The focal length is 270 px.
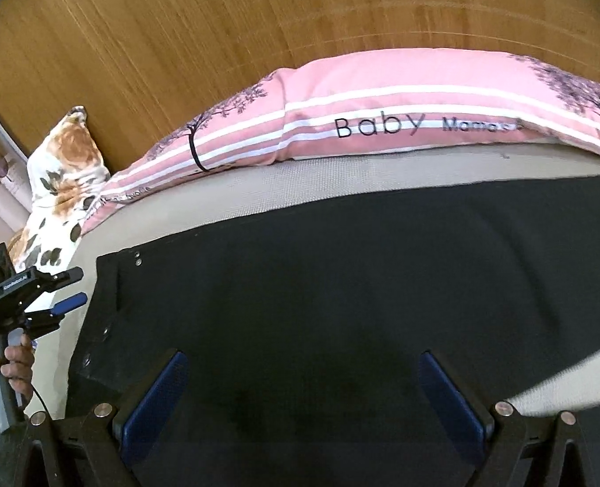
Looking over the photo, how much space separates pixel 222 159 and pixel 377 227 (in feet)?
0.728

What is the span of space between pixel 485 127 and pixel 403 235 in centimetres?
16.3

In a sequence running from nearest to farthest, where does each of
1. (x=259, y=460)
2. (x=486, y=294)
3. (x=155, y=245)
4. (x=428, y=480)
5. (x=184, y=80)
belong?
(x=428, y=480)
(x=259, y=460)
(x=486, y=294)
(x=155, y=245)
(x=184, y=80)

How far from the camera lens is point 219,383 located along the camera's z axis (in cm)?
18.3

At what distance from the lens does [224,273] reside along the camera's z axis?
9.96 inches

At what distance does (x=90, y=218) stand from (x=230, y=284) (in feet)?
1.534

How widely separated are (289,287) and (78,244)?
0.577 m

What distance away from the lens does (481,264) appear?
0.588 ft

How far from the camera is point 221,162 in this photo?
0.343 meters

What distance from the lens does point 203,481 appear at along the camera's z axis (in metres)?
0.137

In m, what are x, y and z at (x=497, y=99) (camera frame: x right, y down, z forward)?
(0.205, -0.160, 0.204)

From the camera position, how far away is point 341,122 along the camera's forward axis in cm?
26.8

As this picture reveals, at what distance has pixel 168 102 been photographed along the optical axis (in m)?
0.467

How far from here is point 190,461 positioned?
149 millimetres

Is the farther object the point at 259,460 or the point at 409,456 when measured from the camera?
the point at 259,460

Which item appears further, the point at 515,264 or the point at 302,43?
the point at 302,43

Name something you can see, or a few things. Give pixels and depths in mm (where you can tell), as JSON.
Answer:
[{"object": "pink striped pillow", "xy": [393, 117], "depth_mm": 250}, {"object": "beige mattress", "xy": [225, 202], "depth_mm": 328}, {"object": "wooden headboard", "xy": [172, 38]}, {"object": "floral pillow", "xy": [62, 184]}]

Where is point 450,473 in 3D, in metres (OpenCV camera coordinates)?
(0.093, 0.136, 0.102)
